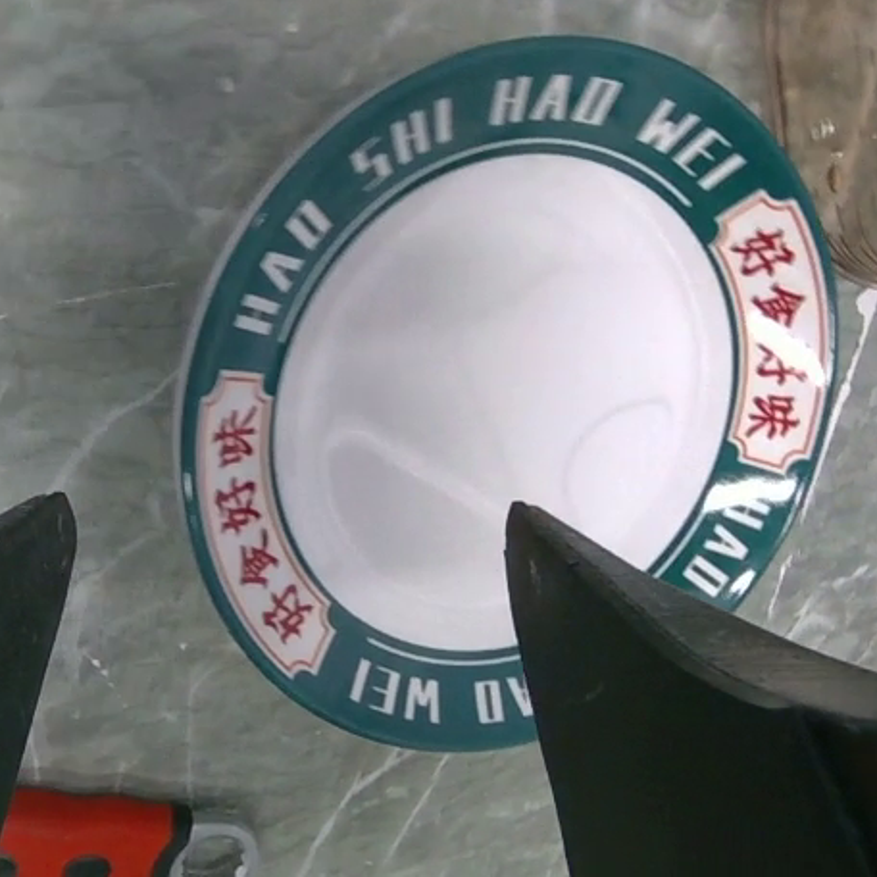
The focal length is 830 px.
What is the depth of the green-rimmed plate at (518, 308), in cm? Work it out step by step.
Physical size: about 19.3 cm
Opposite edges: (204, 577), (800, 189)
Size in the image = sqrt((800 - 204)^2 + (577 - 189)^2) = 711 px
Distance from the camera = focal length * physical size / size in the image = 830 * 19.3 / 711 = 22.5 cm
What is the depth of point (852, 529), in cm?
32.6
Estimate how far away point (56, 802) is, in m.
0.245
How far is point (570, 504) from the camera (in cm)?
25.9
